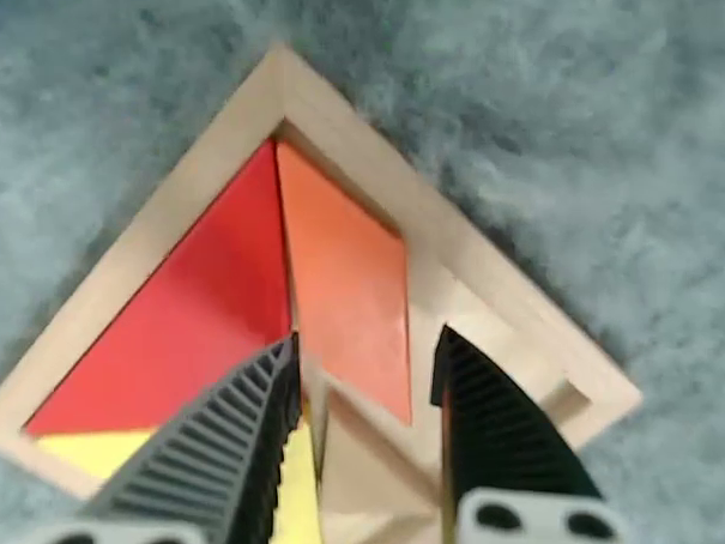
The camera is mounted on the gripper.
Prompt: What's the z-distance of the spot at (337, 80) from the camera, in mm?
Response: That's 112 millimetres.

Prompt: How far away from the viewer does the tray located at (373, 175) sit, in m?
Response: About 0.116 metres.

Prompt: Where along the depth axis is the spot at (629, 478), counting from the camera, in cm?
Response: 16.3 centimetres or so.

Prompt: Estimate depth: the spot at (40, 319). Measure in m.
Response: Roughly 0.132 metres from the viewpoint.

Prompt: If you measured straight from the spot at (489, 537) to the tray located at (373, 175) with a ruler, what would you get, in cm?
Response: Best guess: 7.3 centimetres.

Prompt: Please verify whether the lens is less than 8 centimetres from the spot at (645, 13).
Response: no

